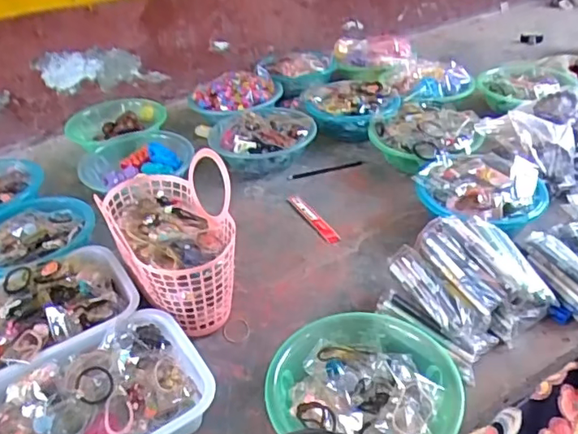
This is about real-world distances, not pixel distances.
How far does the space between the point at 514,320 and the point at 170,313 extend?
510 mm

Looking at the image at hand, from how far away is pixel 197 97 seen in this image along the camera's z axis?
150.2 centimetres

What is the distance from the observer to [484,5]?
85.68 inches

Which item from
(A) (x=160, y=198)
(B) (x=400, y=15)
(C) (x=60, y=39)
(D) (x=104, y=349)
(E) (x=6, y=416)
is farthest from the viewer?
(B) (x=400, y=15)

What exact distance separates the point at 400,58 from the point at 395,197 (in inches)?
23.35

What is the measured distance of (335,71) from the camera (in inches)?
65.42

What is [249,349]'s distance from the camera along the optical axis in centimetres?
86.4

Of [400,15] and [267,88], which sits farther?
[400,15]

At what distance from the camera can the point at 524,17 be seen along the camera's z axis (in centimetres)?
232.2

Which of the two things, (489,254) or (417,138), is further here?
(417,138)

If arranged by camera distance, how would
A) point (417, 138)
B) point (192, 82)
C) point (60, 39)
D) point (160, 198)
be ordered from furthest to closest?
point (192, 82) → point (60, 39) → point (417, 138) → point (160, 198)

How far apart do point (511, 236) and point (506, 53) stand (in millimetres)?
1174

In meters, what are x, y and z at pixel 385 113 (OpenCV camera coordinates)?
(0.228, -0.245, 1.333)

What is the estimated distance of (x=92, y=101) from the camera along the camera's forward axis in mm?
1577

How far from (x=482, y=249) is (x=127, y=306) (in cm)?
53.7

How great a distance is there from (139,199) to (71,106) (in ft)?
2.399

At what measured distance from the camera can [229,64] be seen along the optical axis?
1806 mm

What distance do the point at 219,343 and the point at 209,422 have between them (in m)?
0.147

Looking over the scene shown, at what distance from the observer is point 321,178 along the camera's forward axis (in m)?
1.262

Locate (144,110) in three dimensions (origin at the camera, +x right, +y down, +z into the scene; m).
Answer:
(-0.399, -0.292, 1.552)

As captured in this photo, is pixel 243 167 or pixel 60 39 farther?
pixel 60 39

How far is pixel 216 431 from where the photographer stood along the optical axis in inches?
29.36

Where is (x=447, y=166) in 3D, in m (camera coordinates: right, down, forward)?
(0.307, -0.098, 1.090)
